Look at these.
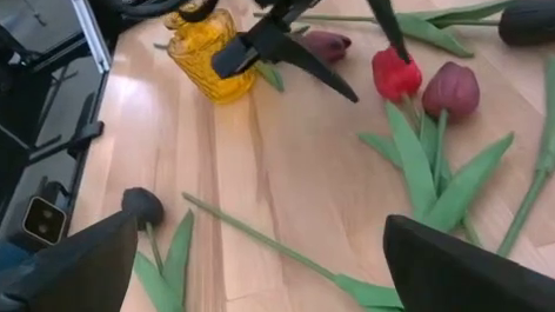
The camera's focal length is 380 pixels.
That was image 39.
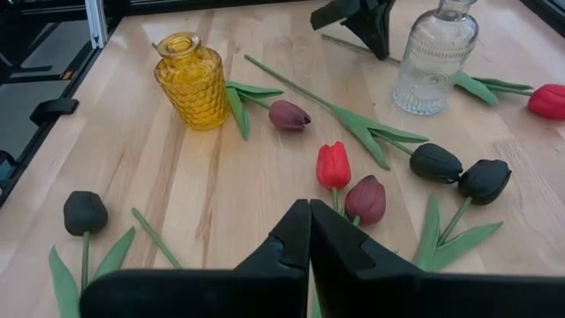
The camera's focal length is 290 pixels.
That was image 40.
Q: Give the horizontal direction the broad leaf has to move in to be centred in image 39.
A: right
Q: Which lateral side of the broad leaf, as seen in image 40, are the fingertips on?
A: right
